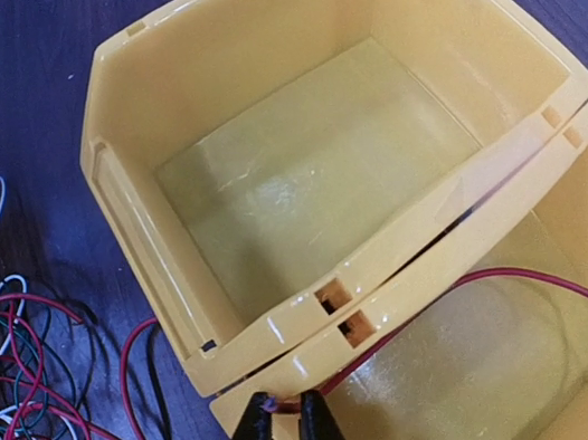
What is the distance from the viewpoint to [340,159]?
0.584 feet

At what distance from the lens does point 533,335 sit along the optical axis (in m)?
0.149

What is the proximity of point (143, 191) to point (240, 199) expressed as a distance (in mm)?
48

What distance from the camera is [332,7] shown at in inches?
6.12

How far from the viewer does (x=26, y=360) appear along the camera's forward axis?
6.24 inches

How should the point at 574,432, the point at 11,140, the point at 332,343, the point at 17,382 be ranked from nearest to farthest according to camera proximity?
1. the point at 332,343
2. the point at 574,432
3. the point at 17,382
4. the point at 11,140

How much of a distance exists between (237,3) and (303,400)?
0.134m

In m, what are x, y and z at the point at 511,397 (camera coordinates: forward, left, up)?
(0.142, -0.100, -0.082)

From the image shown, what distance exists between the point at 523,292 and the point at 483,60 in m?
0.106

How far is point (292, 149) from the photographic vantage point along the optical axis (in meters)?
0.181

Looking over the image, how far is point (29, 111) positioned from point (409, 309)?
0.841ft

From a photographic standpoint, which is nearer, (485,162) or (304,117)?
(485,162)

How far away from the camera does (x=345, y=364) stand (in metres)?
0.082

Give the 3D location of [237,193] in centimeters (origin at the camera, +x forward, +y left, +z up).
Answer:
(17.6, 2.6, 1.2)

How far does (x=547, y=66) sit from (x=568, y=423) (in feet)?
0.499

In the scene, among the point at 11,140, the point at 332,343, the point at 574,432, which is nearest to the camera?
the point at 332,343

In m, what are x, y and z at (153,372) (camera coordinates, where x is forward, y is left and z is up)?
(0.157, 0.064, -0.071)

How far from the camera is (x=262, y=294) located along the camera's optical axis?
0.533ft

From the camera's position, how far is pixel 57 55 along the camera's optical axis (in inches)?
8.61

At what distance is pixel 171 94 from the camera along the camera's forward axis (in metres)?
0.146

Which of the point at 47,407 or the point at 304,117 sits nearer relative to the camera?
the point at 47,407

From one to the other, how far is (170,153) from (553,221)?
7.52 inches

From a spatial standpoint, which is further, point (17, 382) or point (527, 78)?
point (17, 382)
